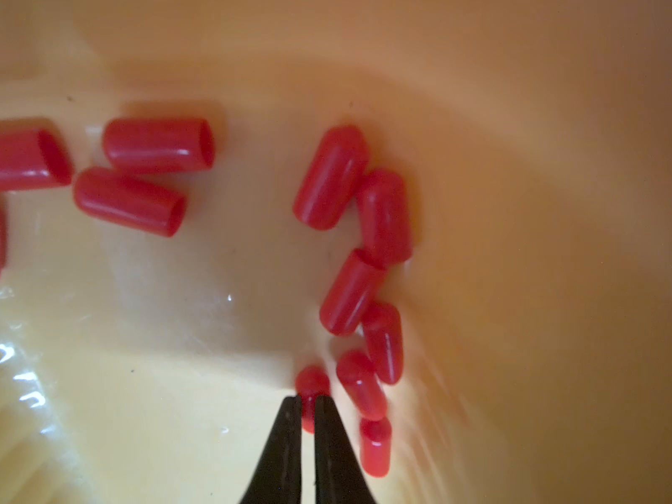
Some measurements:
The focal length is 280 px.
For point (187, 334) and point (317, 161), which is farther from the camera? Point (187, 334)
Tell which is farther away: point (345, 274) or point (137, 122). Point (345, 274)
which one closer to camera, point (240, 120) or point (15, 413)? Point (240, 120)
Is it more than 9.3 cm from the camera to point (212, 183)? No
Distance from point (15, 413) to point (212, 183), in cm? 11.1 cm
